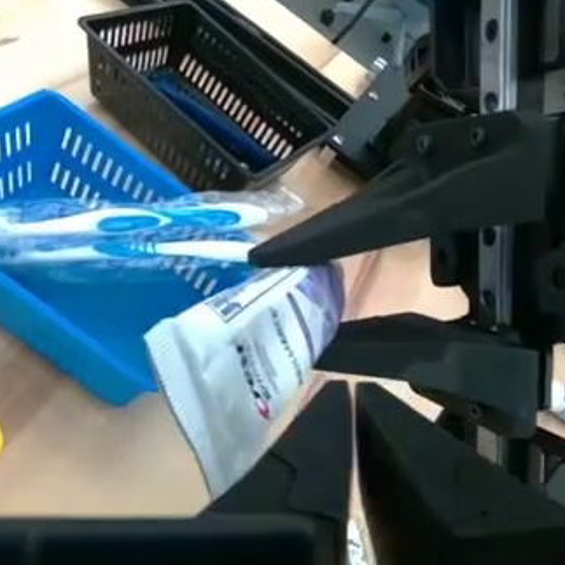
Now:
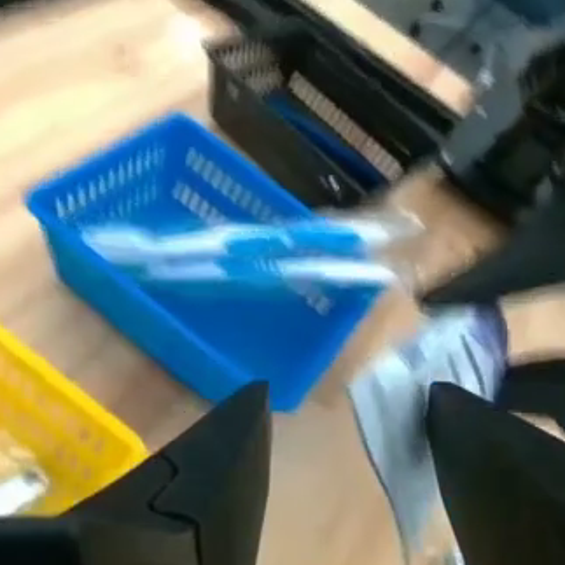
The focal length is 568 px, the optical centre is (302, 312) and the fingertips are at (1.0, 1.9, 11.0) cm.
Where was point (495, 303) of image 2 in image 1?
[330, 263]
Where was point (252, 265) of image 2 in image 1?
[130, 246]
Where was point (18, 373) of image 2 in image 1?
out of view
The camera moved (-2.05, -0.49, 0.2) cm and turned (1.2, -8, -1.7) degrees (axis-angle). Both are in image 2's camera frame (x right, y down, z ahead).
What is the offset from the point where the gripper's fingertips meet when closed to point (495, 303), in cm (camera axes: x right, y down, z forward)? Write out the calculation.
In image 1: (330, 263)
Lens distortion: small
Corrected for the turn = (330, 263) rotated by (-1.2, 8, 1.7) degrees = (412, 276)
Parallax in x = 412 - 495 = -83 px
Pixels from centre = 412 - 302 = 110 px
Depth = (focal length * move right - pixels from centre * move ahead) / parallax = (568 * (-2.05) - 110 * 0.2) / (-83) = (-1164.4 - 22) / (-83) = -1186.4 / (-83) = 14.3 cm
Right of the camera = (x - centre x) * depth / focal length = (495 - 302) * 14.3 / 568 = 4.9 cm
Down from the camera = (y - centre y) * depth / focal length = (303 - 312) * 14.3 / 568 = -0.2 cm
Offset = (right, down, depth) - fingertips = (4.9, -0.2, 14.3) - (1.0, 1.9, 11.0) = (3.9, -2.1, 3.3) cm
Is that point where the fingertips would close? no
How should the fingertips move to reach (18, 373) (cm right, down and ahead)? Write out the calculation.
In image 1: out of view, so can't triangulate
Estimated depth ~ 21.7 cm
Right of the camera = (x - centre x) * depth / focal length = (18 - 302) * 21.7 / 568 = -10.8 cm
Down from the camera = (y - centre y) * depth / focal length = (373 - 312) * 21.7 / 568 = 2.3 cm
Offset = (right, down, depth) - fingertips = (-10.8, 2.3, 21.7) - (1.0, 1.9, 11.0) = (-11.8, 0.4, 10.7) cm
Is that point where the fingertips would close? no
